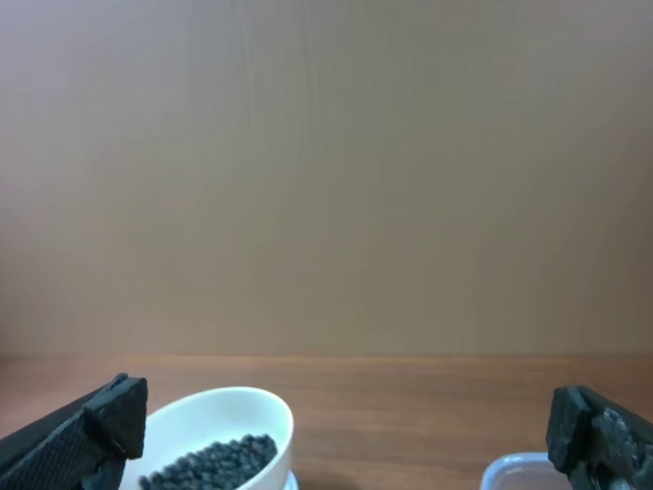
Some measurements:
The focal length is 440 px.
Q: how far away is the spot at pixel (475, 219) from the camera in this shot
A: 60.2 cm
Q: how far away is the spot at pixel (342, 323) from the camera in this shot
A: 70.9 cm
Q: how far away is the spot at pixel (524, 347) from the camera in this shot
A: 63.5 cm
